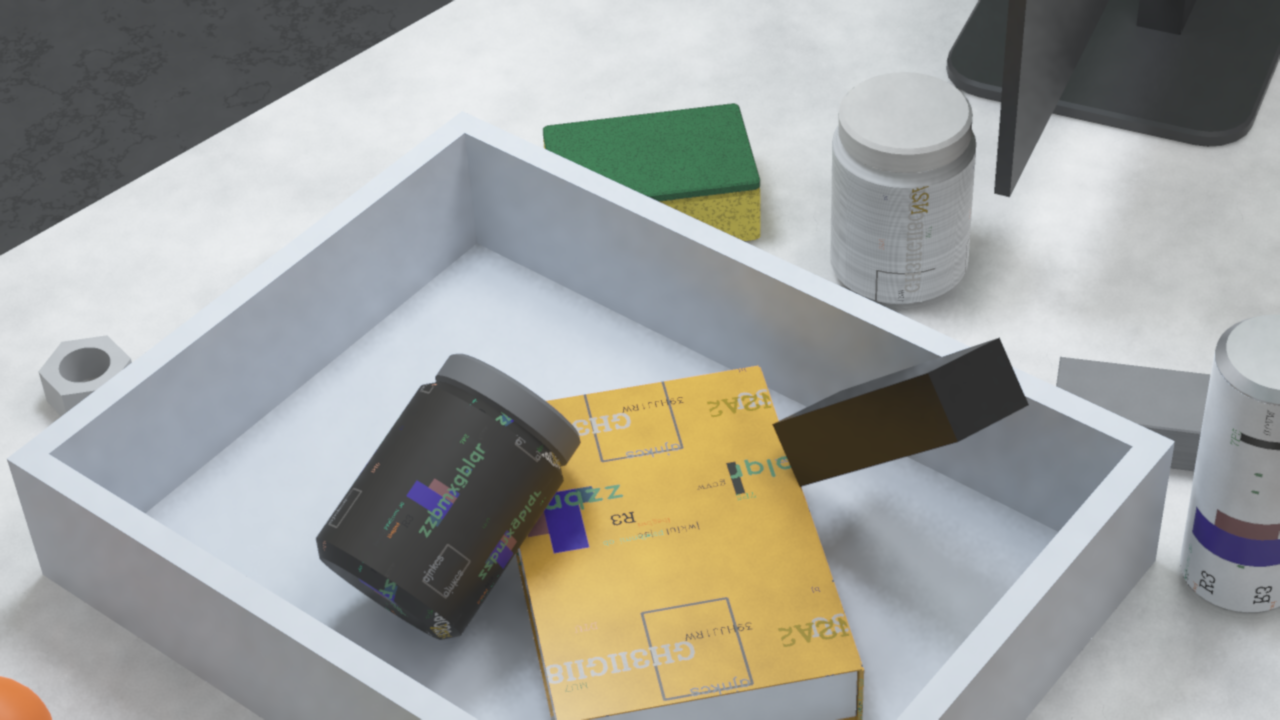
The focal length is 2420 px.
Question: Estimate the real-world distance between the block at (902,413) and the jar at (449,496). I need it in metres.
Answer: Straight line: 0.190 m.

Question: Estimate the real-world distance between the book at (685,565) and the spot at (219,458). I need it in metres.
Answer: Straight line: 0.246 m.

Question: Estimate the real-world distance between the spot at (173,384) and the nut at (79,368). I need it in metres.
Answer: Straight line: 0.108 m.

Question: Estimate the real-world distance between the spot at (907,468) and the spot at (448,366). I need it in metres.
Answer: Straight line: 0.226 m.

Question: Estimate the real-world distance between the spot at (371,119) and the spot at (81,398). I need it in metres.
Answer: Straight line: 0.262 m.

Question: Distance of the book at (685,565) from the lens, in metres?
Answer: It's about 1.034 m away.

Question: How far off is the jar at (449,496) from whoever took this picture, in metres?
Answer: The jar at (449,496) sits about 1.004 m away.

